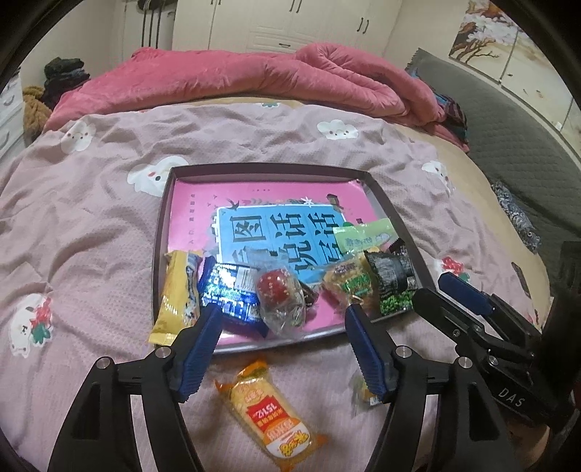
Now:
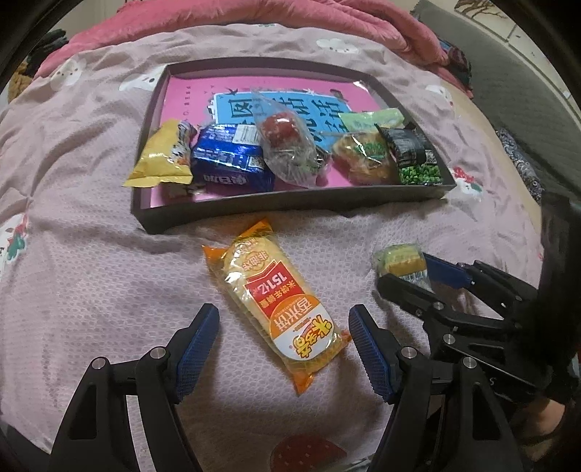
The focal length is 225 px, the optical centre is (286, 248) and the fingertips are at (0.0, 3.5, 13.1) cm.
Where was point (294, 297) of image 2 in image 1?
[281, 419]
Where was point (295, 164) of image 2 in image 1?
[285, 320]
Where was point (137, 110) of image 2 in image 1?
[145, 224]
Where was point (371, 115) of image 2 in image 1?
[363, 228]
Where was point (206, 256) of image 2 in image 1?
[216, 386]
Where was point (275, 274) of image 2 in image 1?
[268, 404]
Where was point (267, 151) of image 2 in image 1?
[263, 309]
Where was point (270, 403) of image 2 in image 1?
out of view
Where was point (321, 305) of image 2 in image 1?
[301, 423]
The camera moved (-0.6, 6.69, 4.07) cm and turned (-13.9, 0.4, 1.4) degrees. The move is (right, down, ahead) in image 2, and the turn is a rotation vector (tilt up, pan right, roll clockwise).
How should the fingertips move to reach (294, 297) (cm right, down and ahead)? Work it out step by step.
Same point in image 1: (281, 419)
Lens distortion: too large to triangulate
Depth by eye ≈ 12.1 cm
Right of the camera = (x - centre x) * depth / focal length = (294 - 286) * 12.1 / 225 = 0.4 cm
Down from the camera = (y - centre y) * depth / focal length = (297 - 248) * 12.1 / 225 = 2.6 cm
Offset = (right, down, depth) - fingertips = (0.4, 2.6, 12.1) - (0.0, 3.5, 13.1) = (0.4, -0.9, -1.0) cm
If I closed now, would that point be between the fingertips? maybe
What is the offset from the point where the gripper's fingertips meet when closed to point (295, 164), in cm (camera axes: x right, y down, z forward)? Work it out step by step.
Same point in image 1: (285, 320)
Lens distortion: small
Without the rotation = (285, 320) rotated by (13.9, -0.4, -1.4) degrees = (285, 263)
Disparity in y = 263 - 164 = 99 px
Pixels from centre = 263 - 248 = 15 px
Depth = (focal length * move down - pixels from centre * move ahead) / disparity = (225 * 6.69 - 15 * 4.07) / 99 = (1505.25 - 61.05) / 99 = 1444.2 / 99 = 14.6 cm
Right of the camera ≈ 0.6 cm
Down from the camera ≈ -5.8 cm
Offset = (right, down, depth) - fingertips = (0.6, -5.8, 14.6) - (0.0, 3.5, 13.1) = (0.6, -9.3, 1.5) cm
If I closed now, would that point be between the fingertips? no
